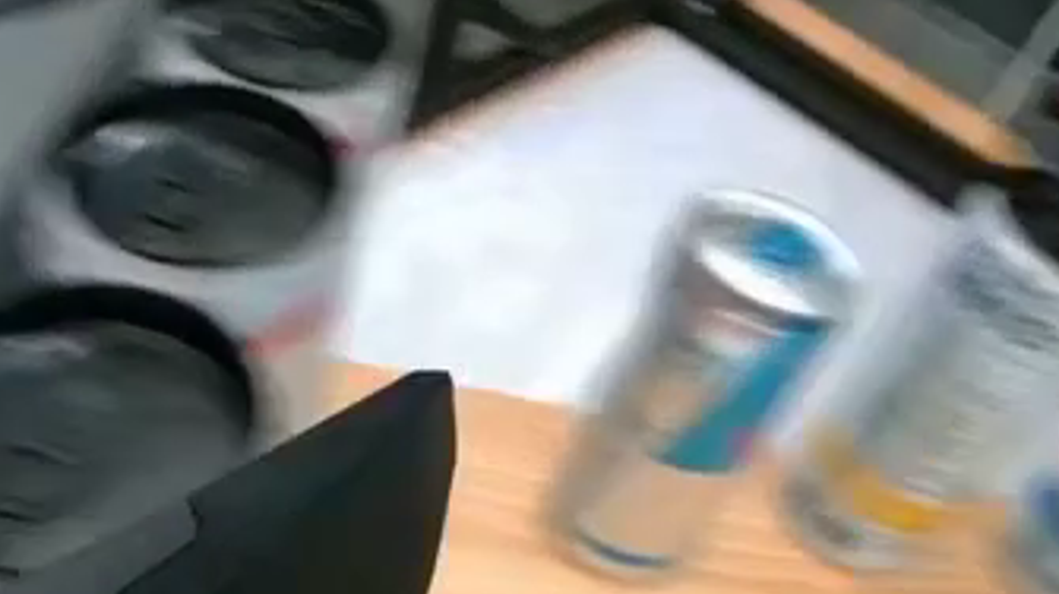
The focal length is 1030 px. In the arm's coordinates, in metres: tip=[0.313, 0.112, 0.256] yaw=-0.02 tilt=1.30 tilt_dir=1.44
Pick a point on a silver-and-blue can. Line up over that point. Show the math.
Silver-and-blue can: pixel (760, 276)
Going straight down, the gripper lands: below the picture
Gap right in the picture: about 0.048 m
Gap up in the picture: about 0.135 m
Picture right, in the arm's axes = (cos(yaw), sin(yaw)) = (cos(-0.02), sin(-0.02)) = (1.000, -0.020)
Picture up, in the arm's axes = (-sin(yaw), cos(yaw)) = (0.020, 1.000)
Move = gap right * picture right + gap up * picture up = 0.048 * (1.000, -0.020) + 0.135 * (0.020, 1.000) = (0.051, 0.134) m
Target = tip + move = (0.313, 0.112) + (0.051, 0.134) = (0.364, 0.246) m
Distance to move = sqrt(0.051^2 + 0.134^2) = 0.143 m
Lined up to begin with (within 0.02 m)? 0.143 >= 0.02, so no
